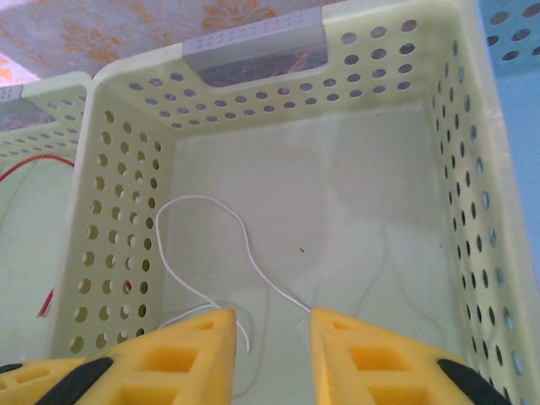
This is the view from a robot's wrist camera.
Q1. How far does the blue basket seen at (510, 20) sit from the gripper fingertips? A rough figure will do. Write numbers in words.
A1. nineteen centimetres

